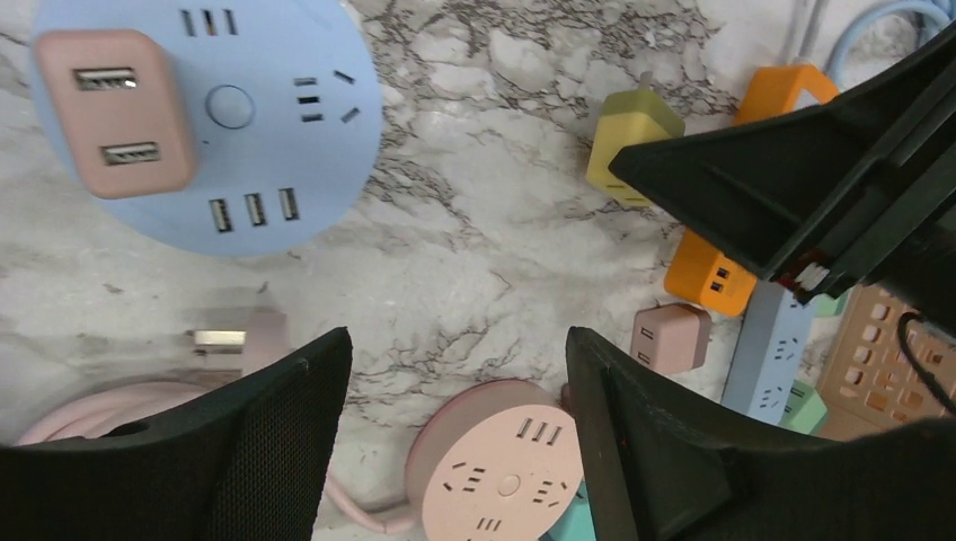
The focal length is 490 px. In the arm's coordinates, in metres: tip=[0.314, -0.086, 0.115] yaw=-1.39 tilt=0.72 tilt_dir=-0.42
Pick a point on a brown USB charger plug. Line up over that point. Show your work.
Brown USB charger plug: at (104, 67)
Going straight down, the gripper lands at: (370, 257)
Gap right in the image ≈ -0.079 m
Gap up in the image ≈ 0.075 m
Image right, in the arm's axes = (cos(yaw), sin(yaw)) = (cos(-1.39), sin(-1.39)) = (0.180, -0.984)
Image up, in the arm's axes = (-sin(yaw), cos(yaw)) = (0.984, 0.180)
Move = gap right × image right + gap up × image up = -0.079 × (0.180, -0.984) + 0.075 × (0.984, 0.180) = (0.060, 0.091) m
Target = tip + move = (0.314, -0.086) + (0.060, 0.091) = (0.374, 0.005) m
Distance to move = √(0.060² + 0.091²) = 0.109 m
Lined up before moving (within 0.02 m)? 0.109 ≥ 0.02, so no
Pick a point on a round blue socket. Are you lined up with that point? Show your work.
Round blue socket: at (273, 70)
Going straight down, the gripper lands at: (370, 257)
Gap right in the image ≈ -0.037 m
Gap up in the image ≈ 0.081 m
Image right, in the arm's axes = (cos(yaw), sin(yaw)) = (cos(-1.39), sin(-1.39)) = (0.180, -0.984)
Image up, in the arm's axes = (-sin(yaw), cos(yaw)) = (0.984, 0.180)
Move = gap right × image right + gap up × image up = -0.037 × (0.180, -0.984) + 0.081 × (0.984, 0.180) = (0.073, 0.051) m
Target = tip + move = (0.314, -0.086) + (0.073, 0.051) = (0.387, -0.035) m
Distance to move = √(0.073² + 0.051²) = 0.089 m
Lined up (within 0.02 m)? 0.089 ≥ 0.02, so no
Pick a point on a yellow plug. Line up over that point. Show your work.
Yellow plug: at (638, 121)
Going straight down, the gripper lands at: (370, 257)
Gap right in the image ≈ 0.113 m
Gap up in the image ≈ 0.064 m
Image right, in the arm's axes = (cos(yaw), sin(yaw)) = (cos(-1.39), sin(-1.39)) = (0.180, -0.984)
Image up, in the arm's axes = (-sin(yaw), cos(yaw)) = (0.984, 0.180)
Move = gap right × image right + gap up × image up = 0.113 × (0.180, -0.984) + 0.064 × (0.984, 0.180) = (0.083, -0.100) m
Target = tip + move = (0.314, -0.086) + (0.083, -0.100) = (0.397, -0.186) m
Distance to move = √(0.083² + (-0.100)²) = 0.130 m
Lined up before moving (within 0.02 m)? 0.130 ≥ 0.02, so no
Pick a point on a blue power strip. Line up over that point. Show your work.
Blue power strip: at (778, 320)
Going straight down, the gripper lands at: (370, 257)
Gap right in the image ≈ 0.288 m
Gap up in the image ≈ -0.075 m
Image right, in the arm's axes = (cos(yaw), sin(yaw)) = (cos(-1.39), sin(-1.39)) = (0.180, -0.984)
Image up, in the arm's axes = (-sin(yaw), cos(yaw)) = (0.984, 0.180)
Move = gap right × image right + gap up × image up = 0.288 × (0.180, -0.984) + (-0.075) × (0.984, 0.180) = (-0.022, -0.297) m
Target = tip + move = (0.314, -0.086) + (-0.022, -0.297) = (0.292, -0.383) m
Distance to move = √((-0.022)² + (-0.297)²) = 0.298 m
Lined up before moving (within 0.02 m)? 0.298 ≥ 0.02, so no
